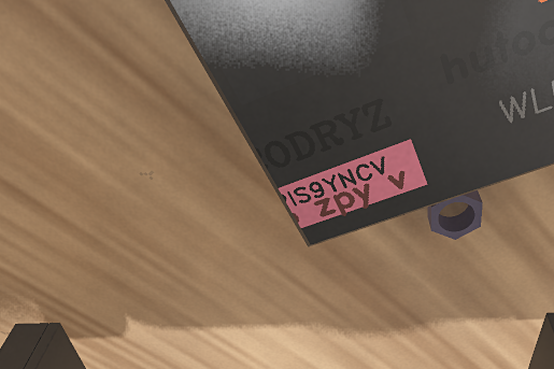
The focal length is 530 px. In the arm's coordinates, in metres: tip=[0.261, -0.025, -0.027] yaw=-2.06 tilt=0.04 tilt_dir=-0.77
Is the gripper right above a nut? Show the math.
Nut: at (458, 221)
Going straight down, the gripper lands at: (307, 299)
Gap right in the picture ~ 0.032 m
Gap up in the picture ~ 0.023 m
Picture right, in the arm's axes = (cos(yaw), sin(yaw)) = (cos(-2.06), sin(-2.06)) = (-0.470, -0.883)
Picture up, in the arm's axes = (-sin(yaw), cos(yaw)) = (0.883, -0.470)
Move = gap right * picture right + gap up * picture up = 0.032 * (-0.470, -0.883) + 0.023 * (0.883, -0.470) = (0.005, -0.039) m
Target = tip + move = (0.261, -0.025) + (0.005, -0.039) = (0.266, -0.064) m
Distance to move = sqrt(0.005**2 + (-0.039)**2) = 0.039 m
Lined up (within 0.02 m)? 0.039 >= 0.02, so no
